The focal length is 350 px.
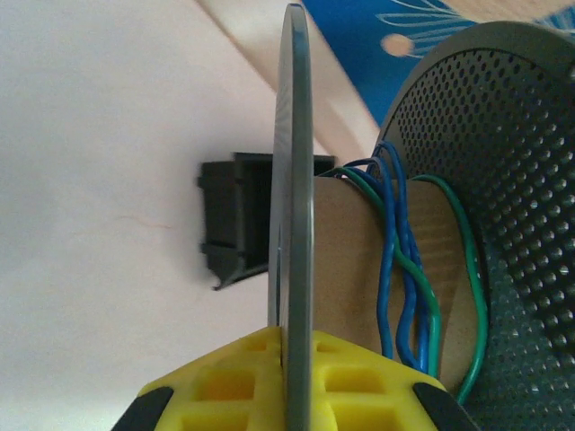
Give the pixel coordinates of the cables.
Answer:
(411,294)

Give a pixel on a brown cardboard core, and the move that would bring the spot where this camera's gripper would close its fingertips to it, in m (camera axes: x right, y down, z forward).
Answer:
(346, 260), offset (0.017, -0.020, 0.018)

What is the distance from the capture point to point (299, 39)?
0.070 m

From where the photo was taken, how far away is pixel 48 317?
0.338 meters

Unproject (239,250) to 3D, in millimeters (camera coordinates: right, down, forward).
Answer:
(-59, 43, 431)

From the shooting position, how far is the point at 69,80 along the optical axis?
1.125 ft

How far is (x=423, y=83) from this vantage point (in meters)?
0.149

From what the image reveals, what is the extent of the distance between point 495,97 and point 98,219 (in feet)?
1.231

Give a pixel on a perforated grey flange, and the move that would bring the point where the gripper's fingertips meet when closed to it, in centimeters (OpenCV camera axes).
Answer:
[503, 180], offset (6.3, -4.5, 1.1)

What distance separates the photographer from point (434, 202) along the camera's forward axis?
0.125m

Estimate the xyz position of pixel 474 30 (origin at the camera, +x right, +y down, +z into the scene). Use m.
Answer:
(0.063, -0.062, 0.118)

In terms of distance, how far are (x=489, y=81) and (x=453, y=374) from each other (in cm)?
9.5

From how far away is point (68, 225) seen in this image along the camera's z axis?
0.348 meters

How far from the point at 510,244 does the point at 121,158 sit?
0.385m

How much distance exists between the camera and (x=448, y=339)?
0.111 meters

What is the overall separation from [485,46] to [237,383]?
12.3 cm

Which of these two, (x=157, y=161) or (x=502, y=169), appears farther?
(x=157, y=161)

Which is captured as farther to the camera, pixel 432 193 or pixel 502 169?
pixel 432 193

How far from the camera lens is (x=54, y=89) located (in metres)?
0.333

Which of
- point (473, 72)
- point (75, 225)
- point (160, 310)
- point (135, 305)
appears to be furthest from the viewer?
point (160, 310)
